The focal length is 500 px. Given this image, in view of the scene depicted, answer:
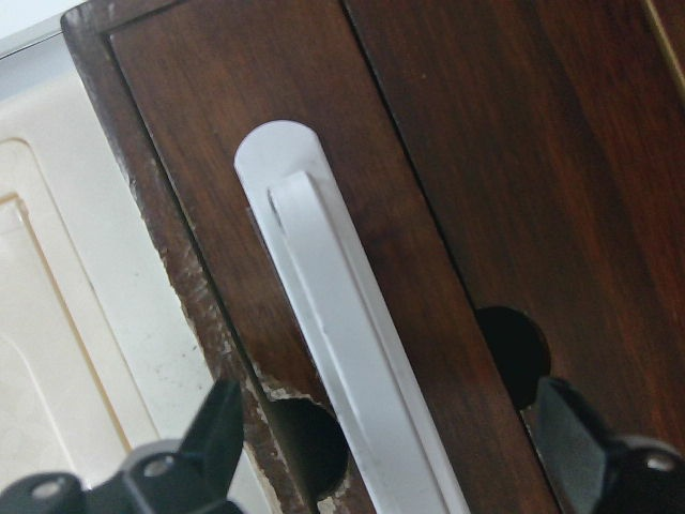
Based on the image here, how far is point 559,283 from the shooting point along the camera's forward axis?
0.572 feet

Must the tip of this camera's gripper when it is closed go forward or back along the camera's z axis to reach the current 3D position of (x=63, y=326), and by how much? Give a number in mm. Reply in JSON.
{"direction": "forward", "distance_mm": 19}

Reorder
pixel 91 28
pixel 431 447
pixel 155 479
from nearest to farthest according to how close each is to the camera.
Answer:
pixel 155 479 → pixel 431 447 → pixel 91 28

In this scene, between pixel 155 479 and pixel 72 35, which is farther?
pixel 72 35

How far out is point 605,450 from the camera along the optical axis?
3.92 inches

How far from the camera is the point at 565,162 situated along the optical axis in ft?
0.570

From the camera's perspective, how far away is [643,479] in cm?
9.6

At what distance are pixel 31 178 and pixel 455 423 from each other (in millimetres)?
171

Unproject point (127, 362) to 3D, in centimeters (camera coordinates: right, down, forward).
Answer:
(-7.9, 3.8, 17.8)

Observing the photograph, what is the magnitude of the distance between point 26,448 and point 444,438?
15.0cm

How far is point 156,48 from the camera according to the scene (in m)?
0.168

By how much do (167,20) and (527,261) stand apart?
14.7 centimetres

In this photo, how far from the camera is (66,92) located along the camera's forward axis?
175 millimetres

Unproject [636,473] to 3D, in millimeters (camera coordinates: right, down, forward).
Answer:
(54, 42, 95)

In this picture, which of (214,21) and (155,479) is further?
(214,21)

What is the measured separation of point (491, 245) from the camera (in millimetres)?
174

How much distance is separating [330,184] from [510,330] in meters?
0.080

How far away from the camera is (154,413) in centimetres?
17.9

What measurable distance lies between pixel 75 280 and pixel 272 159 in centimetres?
8.3

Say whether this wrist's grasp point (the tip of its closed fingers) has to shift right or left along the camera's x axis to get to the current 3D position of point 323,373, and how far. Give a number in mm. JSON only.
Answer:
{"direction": "left", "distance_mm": 20}

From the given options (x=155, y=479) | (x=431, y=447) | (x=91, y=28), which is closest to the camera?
(x=155, y=479)

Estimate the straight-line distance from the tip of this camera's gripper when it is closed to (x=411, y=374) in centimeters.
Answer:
0.8

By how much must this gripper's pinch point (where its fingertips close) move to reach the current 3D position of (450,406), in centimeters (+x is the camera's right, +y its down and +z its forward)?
(2.3, 1.4, 1.4)

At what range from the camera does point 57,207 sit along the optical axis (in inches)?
6.92

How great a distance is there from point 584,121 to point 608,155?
0.047ft

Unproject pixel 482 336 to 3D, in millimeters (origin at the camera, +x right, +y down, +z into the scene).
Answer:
(45, 28, 174)

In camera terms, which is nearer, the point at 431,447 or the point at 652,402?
the point at 431,447
